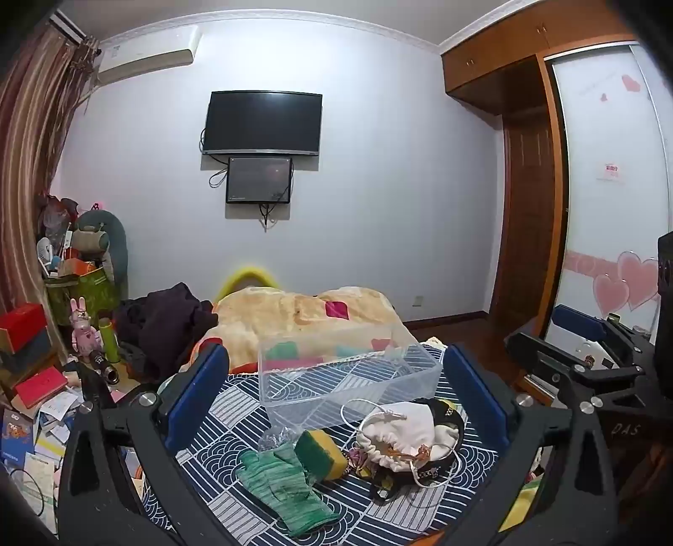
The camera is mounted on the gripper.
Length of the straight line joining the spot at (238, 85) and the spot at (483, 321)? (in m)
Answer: 2.8
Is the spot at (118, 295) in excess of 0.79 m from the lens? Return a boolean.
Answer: true
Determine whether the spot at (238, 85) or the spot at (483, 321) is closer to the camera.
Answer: spot at (238, 85)
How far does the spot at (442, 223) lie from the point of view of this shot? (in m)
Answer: 1.9
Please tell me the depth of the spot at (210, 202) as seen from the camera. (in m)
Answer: 1.4
